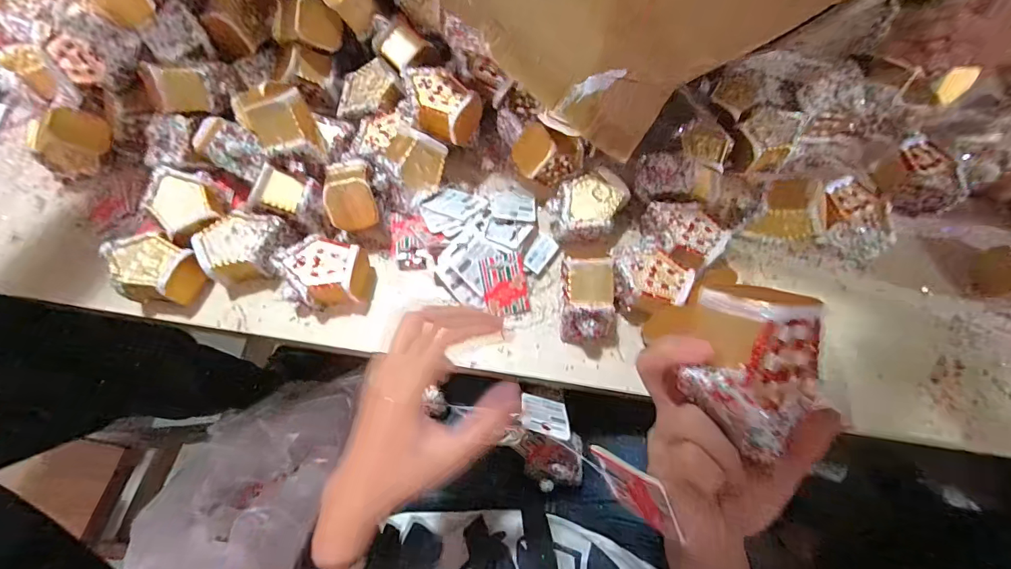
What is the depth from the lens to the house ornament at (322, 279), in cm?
41.9
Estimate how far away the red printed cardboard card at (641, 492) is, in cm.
26.0
